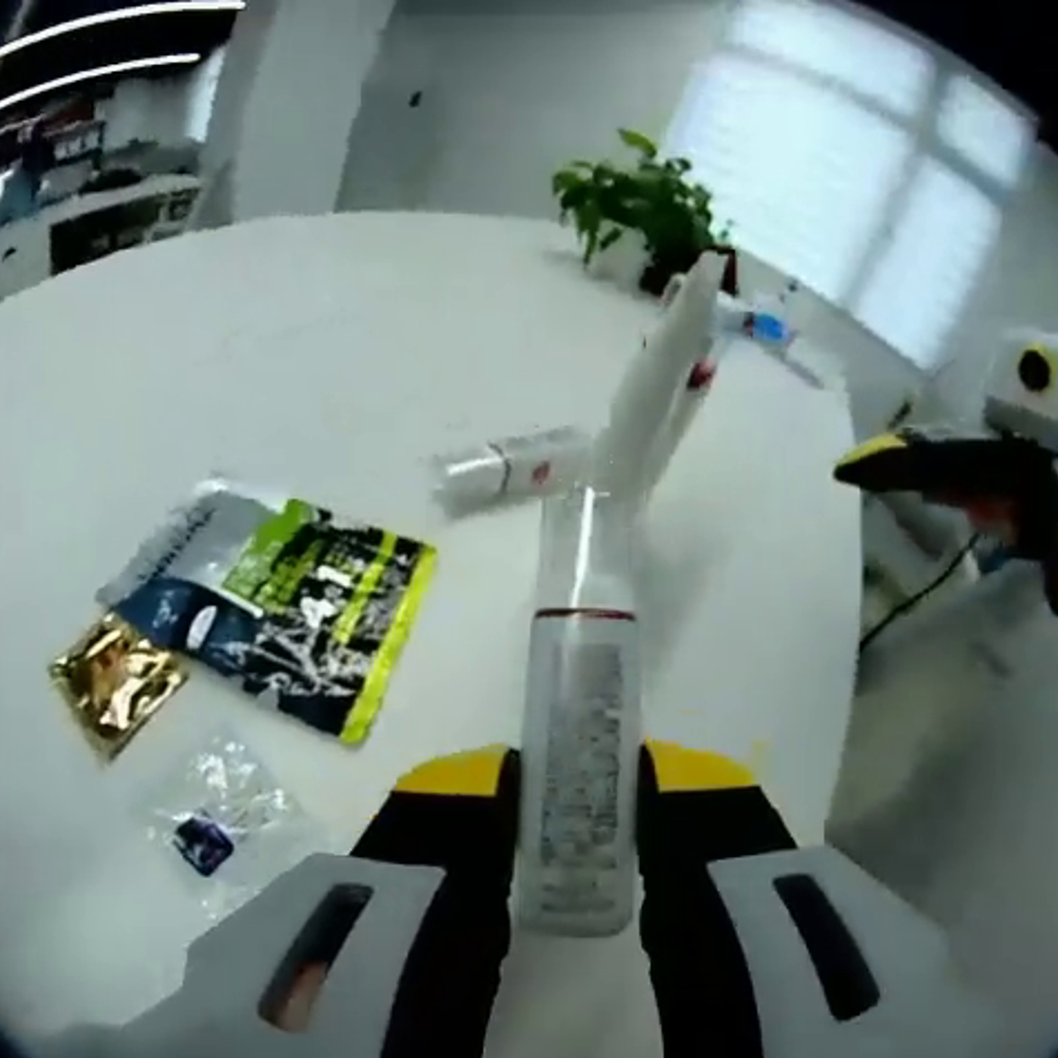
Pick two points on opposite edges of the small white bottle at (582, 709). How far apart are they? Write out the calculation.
Physical span ≈ 2.8 cm
Endpoints: (525, 708), (641, 712)
Span in pixels = sqrt((641 - 525)^2 + (712 - 708)^2) = 116 px
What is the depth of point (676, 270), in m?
0.94
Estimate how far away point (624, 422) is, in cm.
19.4
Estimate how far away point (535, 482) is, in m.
0.31
